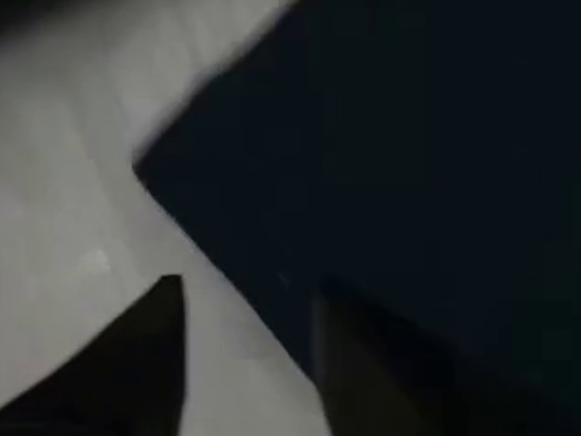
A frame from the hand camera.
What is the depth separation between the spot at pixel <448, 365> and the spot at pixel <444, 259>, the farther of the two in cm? By about 12.4 cm.
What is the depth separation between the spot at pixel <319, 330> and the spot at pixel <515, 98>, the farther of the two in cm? By about 9.4 cm.
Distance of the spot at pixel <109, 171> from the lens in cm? It's roughly 19.8 cm from the lens.
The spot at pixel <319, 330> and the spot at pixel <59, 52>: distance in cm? ~14.8 cm
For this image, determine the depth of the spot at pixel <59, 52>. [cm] About 19.8 cm from the camera.
